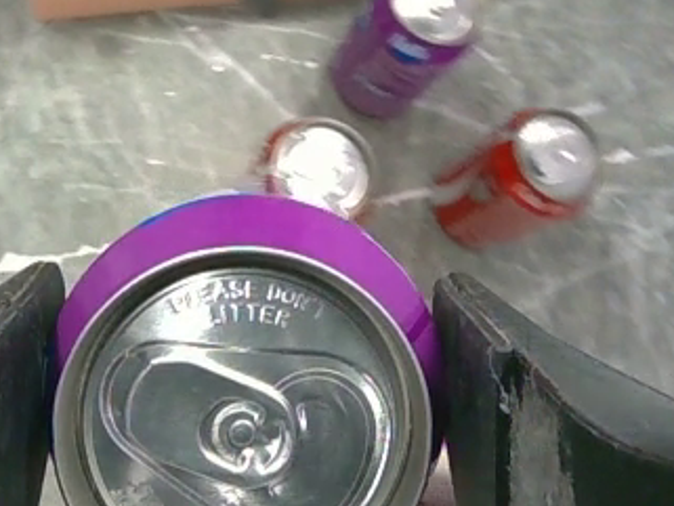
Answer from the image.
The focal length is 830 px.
**Say the depth of the upright purple can located at (242,402). I need it in cm. Tell me briefly.**
12.3cm or so.

**Quick one: depth of the point at (567,89) in cm? Tell me briefly.**
Somewhere near 60.4cm.

**Say the depth of the point at (5,441). I need it in cm. Tell me briefly.**
10.3cm or so.

**How far off is the point at (546,141) from whoever took this picture in cm? Tell me briefly.**
Close to 45.7cm.

**From the camera's point of view, how much farther is the point at (633,120) than the point at (78,305) in cm? Tell me briefly.**
Roughly 49.0cm.

**Which is farther from the spot the photo was taken from, the point at (257,55) or the point at (181,299)? Tell me briefly.**
The point at (257,55) is deeper.

**How far is the point at (257,55) away from the upright purple can located at (242,402) in cm? Tell me briefly.**
I'd say 44.8cm.

